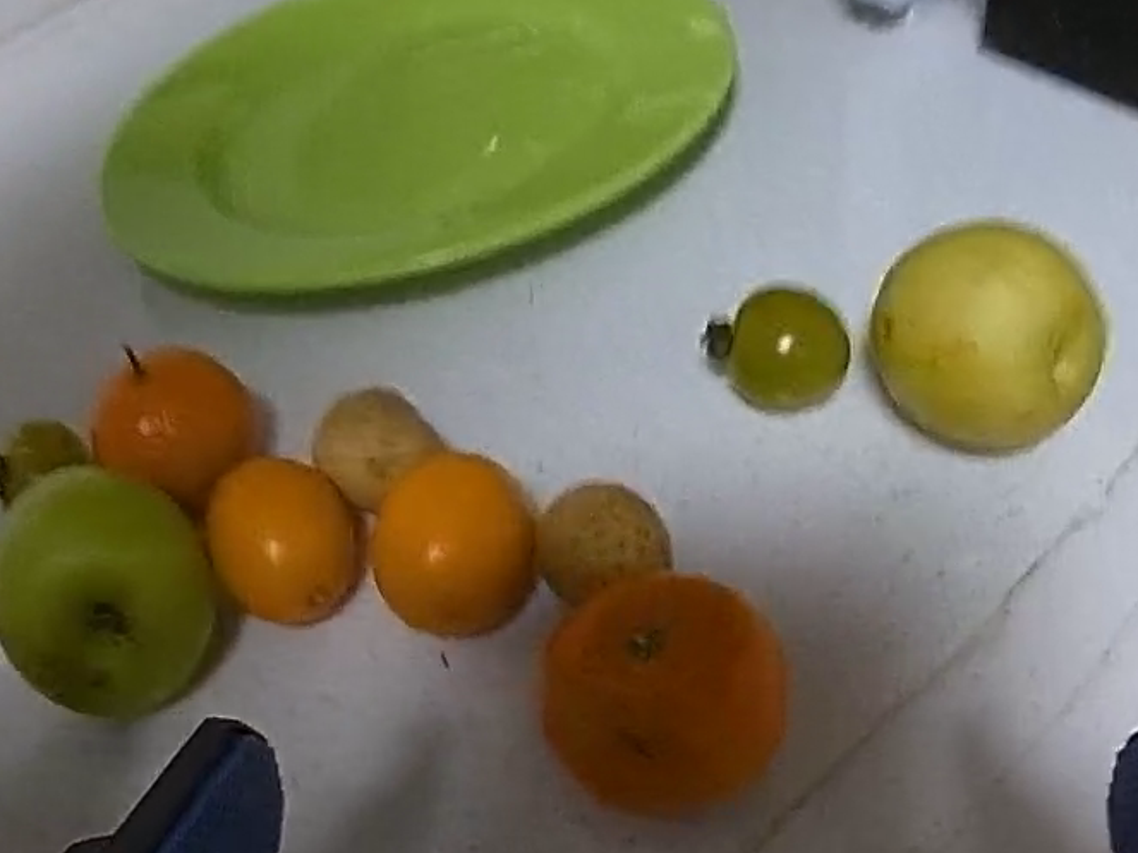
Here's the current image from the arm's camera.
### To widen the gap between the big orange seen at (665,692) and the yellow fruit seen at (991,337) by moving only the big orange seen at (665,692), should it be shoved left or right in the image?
left

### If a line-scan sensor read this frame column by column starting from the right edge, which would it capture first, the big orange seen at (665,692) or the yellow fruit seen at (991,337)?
the yellow fruit

